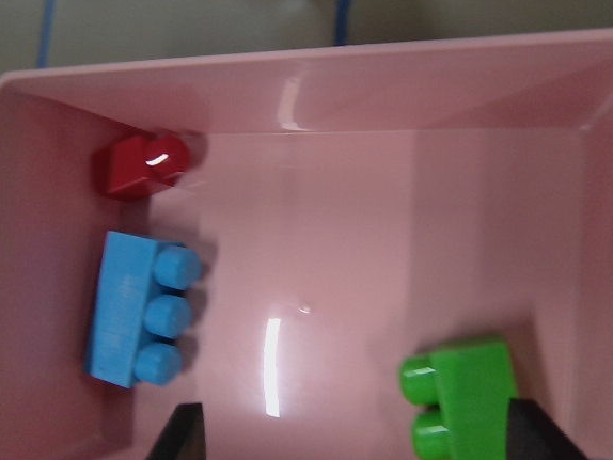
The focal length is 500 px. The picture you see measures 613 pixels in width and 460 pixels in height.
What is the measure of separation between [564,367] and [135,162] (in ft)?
0.982

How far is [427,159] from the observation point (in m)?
0.303

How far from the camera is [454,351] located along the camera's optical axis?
0.896 ft

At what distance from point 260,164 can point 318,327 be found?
113 millimetres

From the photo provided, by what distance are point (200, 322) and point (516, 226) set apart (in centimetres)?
21.1

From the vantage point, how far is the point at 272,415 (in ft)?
1.056

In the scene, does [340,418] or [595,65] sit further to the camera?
[340,418]

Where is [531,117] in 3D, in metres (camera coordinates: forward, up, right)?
(0.273, 0.062, 0.125)

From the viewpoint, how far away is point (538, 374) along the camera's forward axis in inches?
10.98

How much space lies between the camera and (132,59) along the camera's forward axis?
1.180 feet

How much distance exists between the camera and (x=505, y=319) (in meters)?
0.285

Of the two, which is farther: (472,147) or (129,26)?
(129,26)

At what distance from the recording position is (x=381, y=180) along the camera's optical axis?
1.015 feet

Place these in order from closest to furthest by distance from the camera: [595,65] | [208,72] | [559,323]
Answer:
[595,65] → [208,72] → [559,323]

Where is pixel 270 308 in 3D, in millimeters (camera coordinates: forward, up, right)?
(325, -52, -23)

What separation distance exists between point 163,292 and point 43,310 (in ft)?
0.253

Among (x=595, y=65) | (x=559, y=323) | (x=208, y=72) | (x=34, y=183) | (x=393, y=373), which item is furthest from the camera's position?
(x=34, y=183)

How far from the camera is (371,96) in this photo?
265mm

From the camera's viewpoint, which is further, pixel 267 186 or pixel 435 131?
pixel 267 186

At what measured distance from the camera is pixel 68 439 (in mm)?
349

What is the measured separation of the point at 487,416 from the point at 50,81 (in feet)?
1.006

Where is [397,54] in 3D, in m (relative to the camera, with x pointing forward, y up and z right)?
(0.218, 0.077, 0.040)

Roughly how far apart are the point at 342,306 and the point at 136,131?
202 mm
